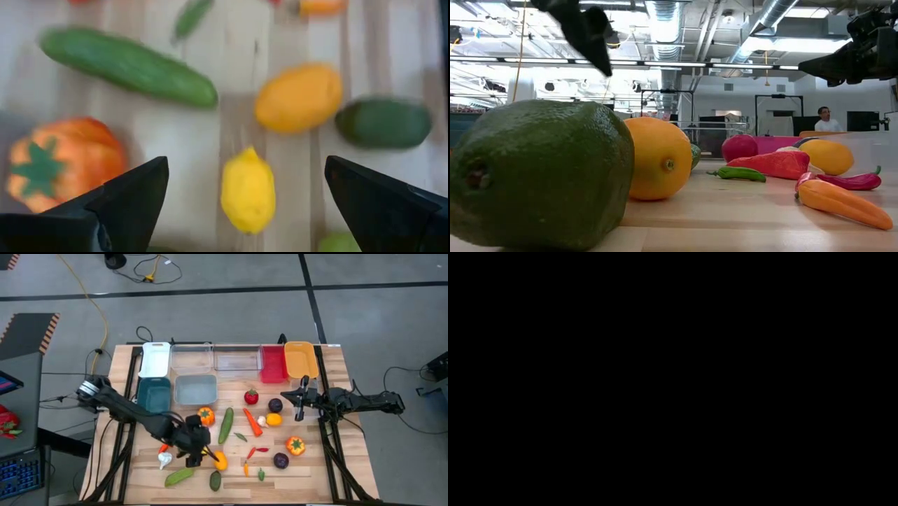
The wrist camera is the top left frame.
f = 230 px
end effector lateral offset to the green star stem at (40, 169)	14.4 cm to the left
the small yellow lemon at (248, 189) lateral position vs fingertips	0.6 cm to the right
Camera frame vertical offset sign from the gripper's centerline for the orange mango-shaped fruit at (299, 96)	up
